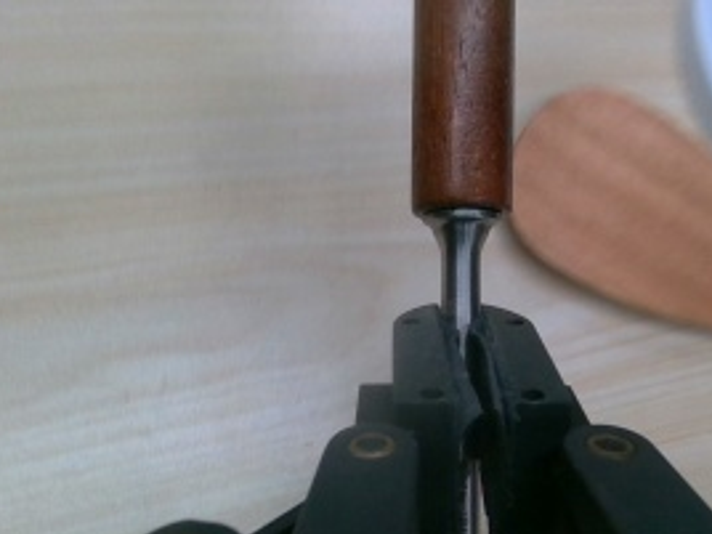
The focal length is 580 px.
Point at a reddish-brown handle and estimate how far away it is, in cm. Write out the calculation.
Pixel: (463, 27)
Edge pixels: (413, 106), (511, 106)
Size in the image = 511 - 413 = 98 px
Real size ≈ 1.7 cm
Depth = focal length · real size / size in the image = 580 · 1.7 / 98 = 10.1 cm
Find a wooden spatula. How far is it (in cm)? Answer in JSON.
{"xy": [641, 216], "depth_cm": 18.4}
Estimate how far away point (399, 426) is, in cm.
7.8
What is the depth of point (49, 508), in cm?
13.6
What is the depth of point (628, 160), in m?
0.19
